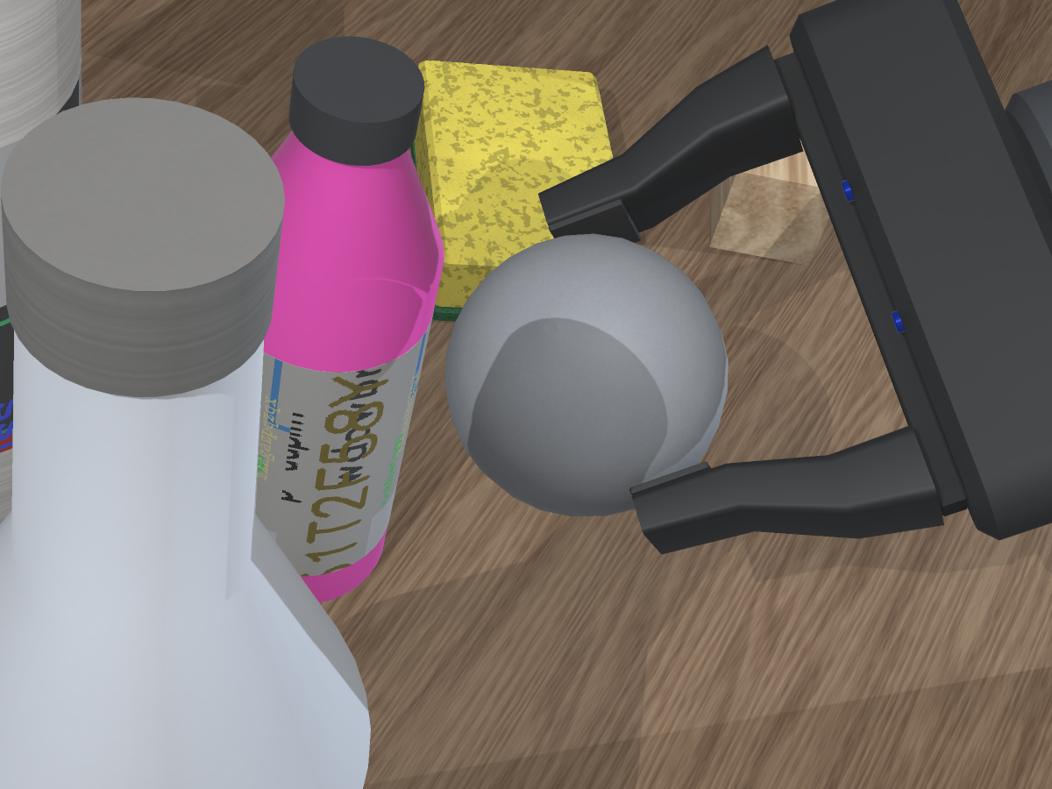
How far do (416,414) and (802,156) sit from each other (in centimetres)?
17.3

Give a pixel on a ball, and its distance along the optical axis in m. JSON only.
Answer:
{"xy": [585, 373], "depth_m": 0.385}

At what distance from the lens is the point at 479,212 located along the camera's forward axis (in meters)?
0.59

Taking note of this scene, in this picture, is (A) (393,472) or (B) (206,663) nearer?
(B) (206,663)

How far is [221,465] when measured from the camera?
0.21 metres

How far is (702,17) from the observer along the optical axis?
2.426 feet

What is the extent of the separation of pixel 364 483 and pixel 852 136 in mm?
164

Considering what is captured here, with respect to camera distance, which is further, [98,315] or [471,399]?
[471,399]

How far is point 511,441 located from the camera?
1.293 ft

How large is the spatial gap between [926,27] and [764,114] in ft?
0.14

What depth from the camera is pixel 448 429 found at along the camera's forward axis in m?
0.57

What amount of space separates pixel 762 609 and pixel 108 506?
36.3cm

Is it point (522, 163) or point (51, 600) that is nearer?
point (51, 600)

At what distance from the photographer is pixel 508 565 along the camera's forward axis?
21.26 inches

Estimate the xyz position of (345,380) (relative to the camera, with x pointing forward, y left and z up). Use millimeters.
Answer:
(442, 45, 4)

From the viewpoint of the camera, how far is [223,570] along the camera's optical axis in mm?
229

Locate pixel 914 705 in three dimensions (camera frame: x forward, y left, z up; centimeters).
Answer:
(53.4, -11.7, -9.4)

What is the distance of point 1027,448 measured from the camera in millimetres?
373
